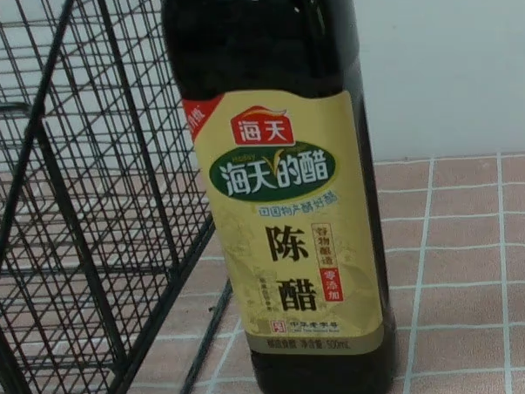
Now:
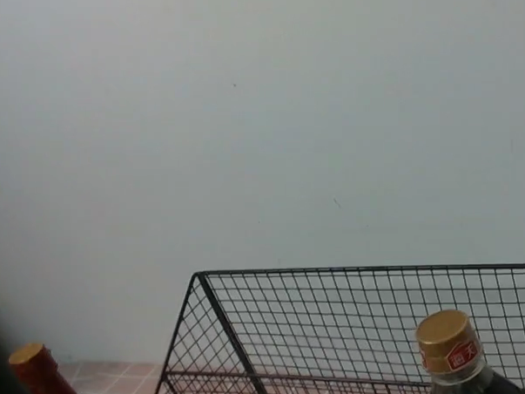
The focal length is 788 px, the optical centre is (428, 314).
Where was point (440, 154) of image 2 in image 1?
out of view
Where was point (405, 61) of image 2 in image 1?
out of view
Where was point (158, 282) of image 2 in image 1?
out of view
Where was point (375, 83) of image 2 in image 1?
out of view
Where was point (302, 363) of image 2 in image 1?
out of view
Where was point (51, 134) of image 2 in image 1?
out of view
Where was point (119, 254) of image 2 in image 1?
out of view
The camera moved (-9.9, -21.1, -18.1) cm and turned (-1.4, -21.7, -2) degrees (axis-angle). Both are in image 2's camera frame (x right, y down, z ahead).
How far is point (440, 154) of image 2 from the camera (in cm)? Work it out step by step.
In image 1: out of view, so can't triangulate
Estimated depth ≈ 70.3 cm
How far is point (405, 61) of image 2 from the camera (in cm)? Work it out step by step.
In image 1: out of view, so can't triangulate
Estimated depth ≈ 65.8 cm
